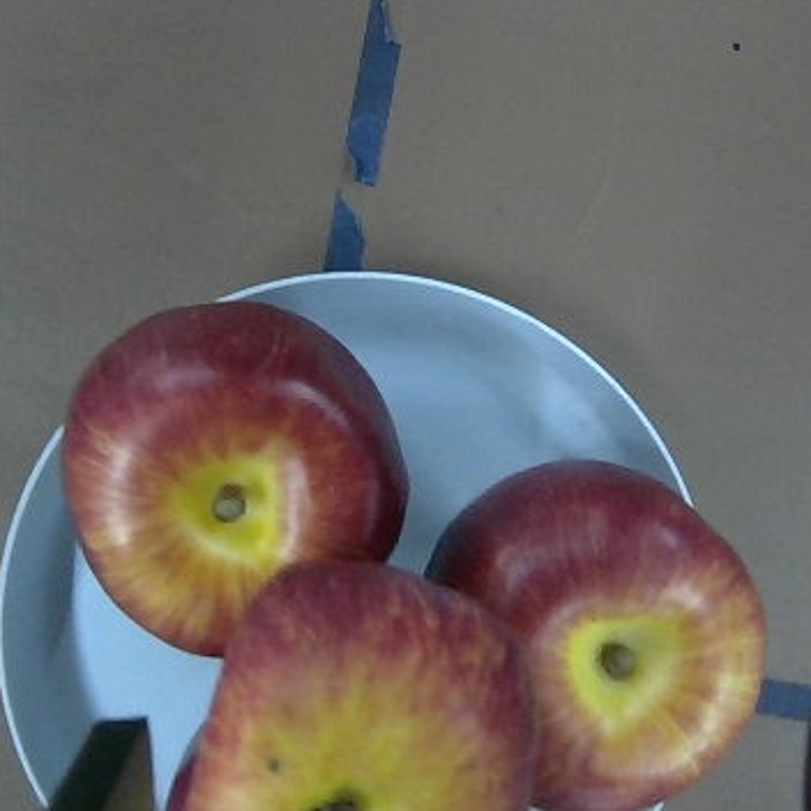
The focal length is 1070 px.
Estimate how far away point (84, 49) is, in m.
0.278
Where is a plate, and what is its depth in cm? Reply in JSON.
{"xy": [494, 392], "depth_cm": 28.3}
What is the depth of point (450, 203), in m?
0.284
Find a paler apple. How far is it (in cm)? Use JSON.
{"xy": [355, 772], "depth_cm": 16.3}
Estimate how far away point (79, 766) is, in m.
0.130
